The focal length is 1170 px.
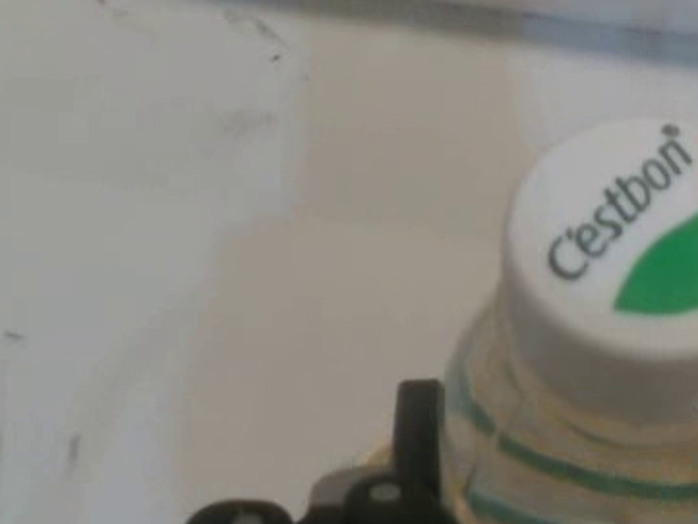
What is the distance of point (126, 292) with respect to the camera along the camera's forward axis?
38.2 centimetres

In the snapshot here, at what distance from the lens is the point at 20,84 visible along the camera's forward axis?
0.42 meters

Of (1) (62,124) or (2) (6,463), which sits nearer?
(2) (6,463)

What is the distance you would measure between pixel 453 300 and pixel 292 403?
0.197 feet

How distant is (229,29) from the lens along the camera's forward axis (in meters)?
0.42

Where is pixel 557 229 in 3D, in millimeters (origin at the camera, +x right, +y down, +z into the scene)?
(25, -4, 138)

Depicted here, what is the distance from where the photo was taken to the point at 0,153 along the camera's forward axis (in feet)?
1.34

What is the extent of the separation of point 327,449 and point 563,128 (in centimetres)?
13.5

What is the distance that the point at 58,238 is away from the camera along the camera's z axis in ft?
1.29

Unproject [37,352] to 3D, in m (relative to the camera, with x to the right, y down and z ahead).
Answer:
(-0.099, 0.029, 0.376)

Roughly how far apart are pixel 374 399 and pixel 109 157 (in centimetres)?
12.7

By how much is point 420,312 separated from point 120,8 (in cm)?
16.3

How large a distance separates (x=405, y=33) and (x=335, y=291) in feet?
0.33

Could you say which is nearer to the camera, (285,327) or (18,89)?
(285,327)

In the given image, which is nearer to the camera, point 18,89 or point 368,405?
point 368,405

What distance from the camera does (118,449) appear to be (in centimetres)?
36.1

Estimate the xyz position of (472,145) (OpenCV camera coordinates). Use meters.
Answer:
(0.042, -0.039, 0.393)

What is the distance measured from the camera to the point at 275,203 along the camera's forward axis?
0.39 m

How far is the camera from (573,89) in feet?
1.31

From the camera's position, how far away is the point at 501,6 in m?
0.41

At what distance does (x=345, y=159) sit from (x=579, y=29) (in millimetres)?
96
